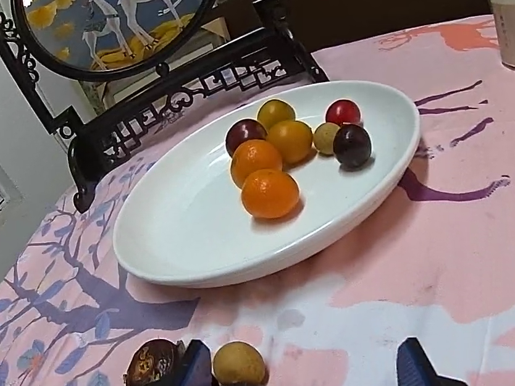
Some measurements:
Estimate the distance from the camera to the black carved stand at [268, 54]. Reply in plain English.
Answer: Maybe 47.9 centimetres.
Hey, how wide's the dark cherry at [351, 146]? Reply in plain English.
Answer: Something like 2.6 centimetres.
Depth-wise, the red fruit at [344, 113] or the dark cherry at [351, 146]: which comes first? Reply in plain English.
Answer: That's the dark cherry.
